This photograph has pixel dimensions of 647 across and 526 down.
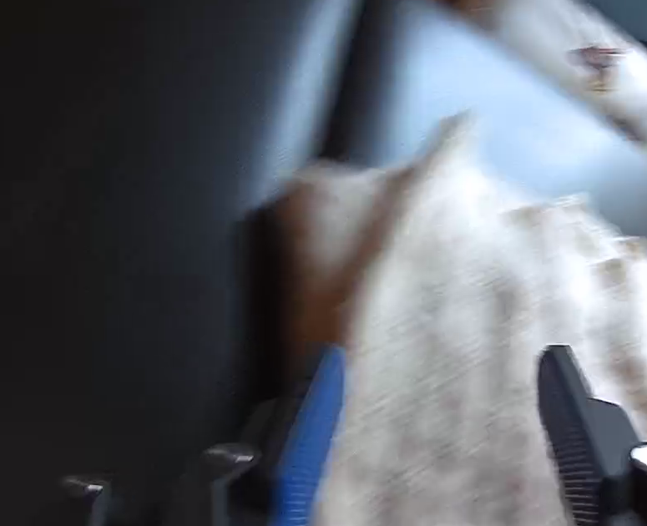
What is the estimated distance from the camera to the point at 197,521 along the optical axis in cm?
6.9

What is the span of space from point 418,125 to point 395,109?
0.064ft

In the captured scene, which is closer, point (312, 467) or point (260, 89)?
point (312, 467)

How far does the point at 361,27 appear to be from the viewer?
34.9 centimetres

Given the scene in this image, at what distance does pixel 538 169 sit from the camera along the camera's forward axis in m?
0.373

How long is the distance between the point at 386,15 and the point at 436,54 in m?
0.052

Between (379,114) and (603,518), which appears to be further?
(379,114)

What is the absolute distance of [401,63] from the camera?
0.351 meters

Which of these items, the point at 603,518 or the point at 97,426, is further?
the point at 97,426

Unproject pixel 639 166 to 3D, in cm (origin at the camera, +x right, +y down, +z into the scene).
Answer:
(34.5, -10.3, 47.8)

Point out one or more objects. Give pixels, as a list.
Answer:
- sweater (481, 385)

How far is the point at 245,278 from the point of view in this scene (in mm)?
232

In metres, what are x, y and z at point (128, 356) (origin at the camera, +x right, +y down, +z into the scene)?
(-0.080, 0.038, 0.195)

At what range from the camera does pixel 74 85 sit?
0.229 metres

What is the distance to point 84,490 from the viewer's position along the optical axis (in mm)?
78

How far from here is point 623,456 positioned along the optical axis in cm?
7.4

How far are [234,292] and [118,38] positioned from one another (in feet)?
0.515

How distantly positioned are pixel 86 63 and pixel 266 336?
0.169m
